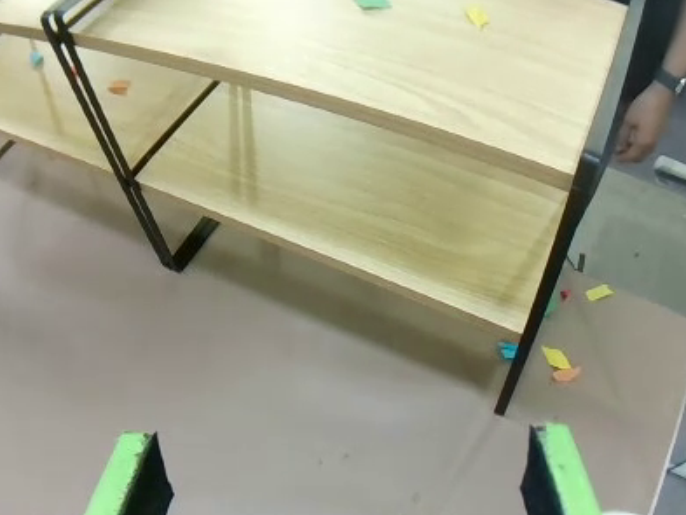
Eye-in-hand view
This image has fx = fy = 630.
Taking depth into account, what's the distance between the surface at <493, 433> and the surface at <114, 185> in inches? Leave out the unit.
22.8
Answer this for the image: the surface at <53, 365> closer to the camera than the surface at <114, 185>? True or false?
true
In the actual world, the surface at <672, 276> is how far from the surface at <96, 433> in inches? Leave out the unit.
62.8
